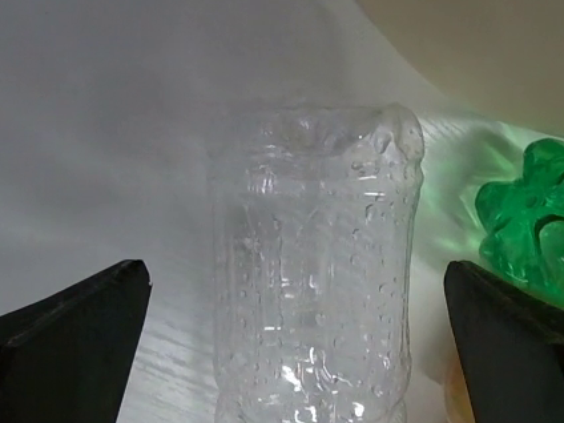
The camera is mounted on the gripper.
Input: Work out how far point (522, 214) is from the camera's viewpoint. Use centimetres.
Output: About 18.4 cm
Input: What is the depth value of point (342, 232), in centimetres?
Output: About 19.9 cm
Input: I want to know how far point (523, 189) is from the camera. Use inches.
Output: About 7.4 in
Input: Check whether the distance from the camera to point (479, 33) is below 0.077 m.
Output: No
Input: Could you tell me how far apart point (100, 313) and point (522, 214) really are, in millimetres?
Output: About 145 mm
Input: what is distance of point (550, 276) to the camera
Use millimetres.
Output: About 182 mm
